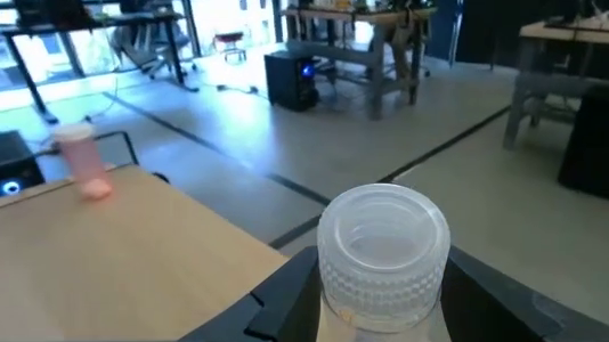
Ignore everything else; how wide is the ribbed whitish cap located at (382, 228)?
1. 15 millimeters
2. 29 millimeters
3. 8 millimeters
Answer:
2
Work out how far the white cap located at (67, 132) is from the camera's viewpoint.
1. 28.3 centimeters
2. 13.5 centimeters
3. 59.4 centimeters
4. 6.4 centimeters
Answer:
1
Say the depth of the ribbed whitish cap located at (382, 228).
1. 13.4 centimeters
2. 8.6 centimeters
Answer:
2
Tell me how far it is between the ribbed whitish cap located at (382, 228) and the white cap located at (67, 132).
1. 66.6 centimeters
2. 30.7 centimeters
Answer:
2
